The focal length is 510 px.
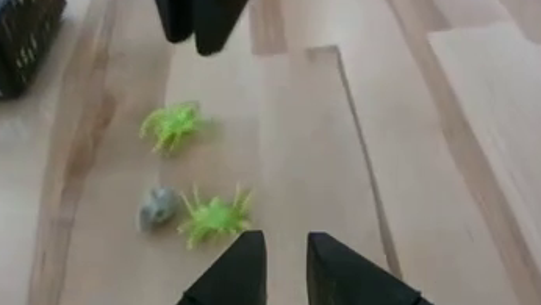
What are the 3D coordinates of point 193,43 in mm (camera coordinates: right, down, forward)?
(-43, -59, 275)

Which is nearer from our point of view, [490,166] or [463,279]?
[463,279]

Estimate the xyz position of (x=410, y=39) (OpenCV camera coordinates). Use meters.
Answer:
(0.069, -0.056, 0.257)

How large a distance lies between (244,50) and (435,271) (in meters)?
0.149

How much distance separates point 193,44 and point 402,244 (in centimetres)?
15.8

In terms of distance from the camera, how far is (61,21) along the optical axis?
0.306 m

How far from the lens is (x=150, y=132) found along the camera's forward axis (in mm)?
231

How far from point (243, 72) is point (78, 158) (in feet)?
0.293

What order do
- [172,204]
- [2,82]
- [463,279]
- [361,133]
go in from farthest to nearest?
[2,82] > [361,133] > [172,204] > [463,279]

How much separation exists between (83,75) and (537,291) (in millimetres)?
228

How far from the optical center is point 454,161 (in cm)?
20.2

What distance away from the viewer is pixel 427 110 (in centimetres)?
22.2

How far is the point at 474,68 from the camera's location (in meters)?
0.237

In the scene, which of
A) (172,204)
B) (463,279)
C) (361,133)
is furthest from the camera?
(361,133)

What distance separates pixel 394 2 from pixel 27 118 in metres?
0.202

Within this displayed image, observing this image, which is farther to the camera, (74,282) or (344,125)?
(344,125)

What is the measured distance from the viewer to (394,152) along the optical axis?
20.8 cm

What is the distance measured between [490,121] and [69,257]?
0.177 metres

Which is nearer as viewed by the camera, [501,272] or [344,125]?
[501,272]

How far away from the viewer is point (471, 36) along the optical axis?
9.97 inches

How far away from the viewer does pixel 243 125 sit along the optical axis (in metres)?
0.227

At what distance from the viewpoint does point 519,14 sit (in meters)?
0.261

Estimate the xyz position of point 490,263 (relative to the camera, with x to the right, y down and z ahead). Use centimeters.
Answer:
(7.2, 3.7, 17.1)
